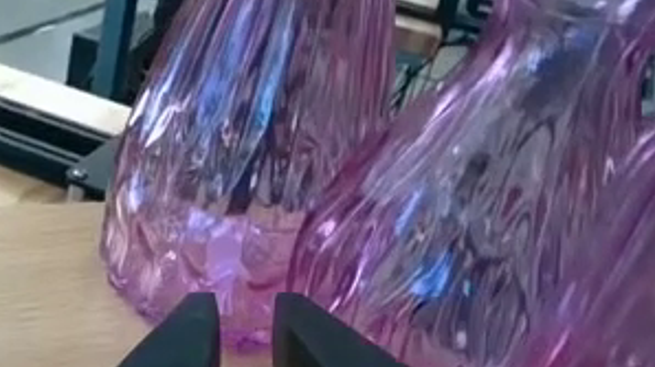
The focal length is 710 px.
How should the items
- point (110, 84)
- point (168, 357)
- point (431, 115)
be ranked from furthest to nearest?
point (110, 84) > point (431, 115) > point (168, 357)

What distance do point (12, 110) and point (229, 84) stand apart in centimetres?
45.9

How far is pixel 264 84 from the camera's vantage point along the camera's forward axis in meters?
0.15

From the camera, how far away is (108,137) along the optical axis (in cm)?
55.6

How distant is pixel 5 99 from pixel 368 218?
0.51 m

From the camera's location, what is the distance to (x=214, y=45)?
155mm

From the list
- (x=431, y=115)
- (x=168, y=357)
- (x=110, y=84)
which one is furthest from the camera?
(x=110, y=84)

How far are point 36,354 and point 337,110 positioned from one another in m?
0.08

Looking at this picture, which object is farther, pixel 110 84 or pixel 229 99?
pixel 110 84

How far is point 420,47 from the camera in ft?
5.01

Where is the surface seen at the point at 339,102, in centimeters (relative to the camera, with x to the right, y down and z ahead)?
(0.2, -1.7, 15.4)

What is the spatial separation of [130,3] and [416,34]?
61.9 centimetres

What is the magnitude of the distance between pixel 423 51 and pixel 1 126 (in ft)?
3.65

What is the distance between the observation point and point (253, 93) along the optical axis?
0.500 ft

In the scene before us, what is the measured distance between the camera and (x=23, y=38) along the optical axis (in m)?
3.28

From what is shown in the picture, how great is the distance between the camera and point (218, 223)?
15.7 centimetres

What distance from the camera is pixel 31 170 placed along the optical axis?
0.50 metres

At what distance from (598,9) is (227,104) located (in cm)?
7.3

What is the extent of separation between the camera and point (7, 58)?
3.03 m

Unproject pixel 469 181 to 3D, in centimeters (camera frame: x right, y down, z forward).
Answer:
(2.3, 0.0, 12.6)

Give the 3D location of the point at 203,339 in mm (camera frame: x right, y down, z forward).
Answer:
(-15, 19, 84)

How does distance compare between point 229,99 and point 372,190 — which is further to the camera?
point 229,99

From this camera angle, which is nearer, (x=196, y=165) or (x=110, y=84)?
(x=196, y=165)
